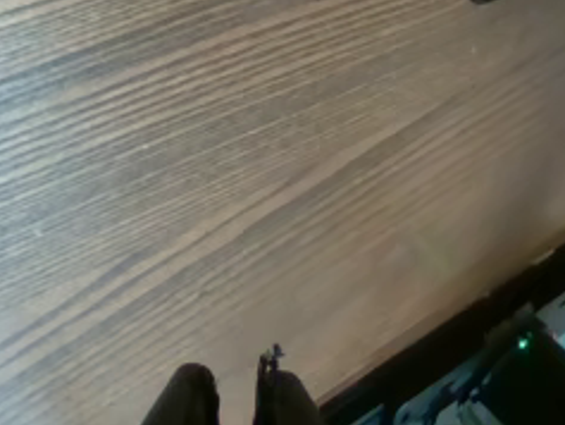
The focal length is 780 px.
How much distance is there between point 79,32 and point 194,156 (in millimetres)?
71

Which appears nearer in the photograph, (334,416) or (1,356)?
(1,356)

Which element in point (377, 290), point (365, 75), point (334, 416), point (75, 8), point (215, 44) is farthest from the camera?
point (334, 416)

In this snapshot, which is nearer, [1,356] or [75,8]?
[75,8]

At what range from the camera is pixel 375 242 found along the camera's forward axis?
1.251 ft

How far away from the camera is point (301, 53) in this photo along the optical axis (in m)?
0.264

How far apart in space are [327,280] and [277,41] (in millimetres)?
154

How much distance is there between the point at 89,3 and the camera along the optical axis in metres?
0.199

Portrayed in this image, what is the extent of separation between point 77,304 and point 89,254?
23mm

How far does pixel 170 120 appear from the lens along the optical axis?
24.5 centimetres

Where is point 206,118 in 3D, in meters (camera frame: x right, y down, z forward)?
(-0.025, -0.031, 0.254)

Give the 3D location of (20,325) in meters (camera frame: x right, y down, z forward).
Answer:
(-0.089, 0.038, 0.263)

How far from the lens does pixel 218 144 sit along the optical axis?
26.7cm

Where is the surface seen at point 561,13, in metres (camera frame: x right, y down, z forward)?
(0.128, -0.092, 0.355)

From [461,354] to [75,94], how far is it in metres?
0.345

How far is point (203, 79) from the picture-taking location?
0.243 m

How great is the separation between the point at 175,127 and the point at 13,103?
0.058 meters

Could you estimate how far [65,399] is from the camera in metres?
0.306

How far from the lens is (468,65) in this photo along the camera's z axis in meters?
0.333

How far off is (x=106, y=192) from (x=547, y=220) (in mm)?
344

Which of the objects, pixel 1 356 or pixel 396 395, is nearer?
pixel 1 356

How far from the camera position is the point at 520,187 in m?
0.448

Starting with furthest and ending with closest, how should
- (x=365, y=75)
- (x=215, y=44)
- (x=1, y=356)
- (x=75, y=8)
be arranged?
(x=365, y=75), (x=1, y=356), (x=215, y=44), (x=75, y=8)
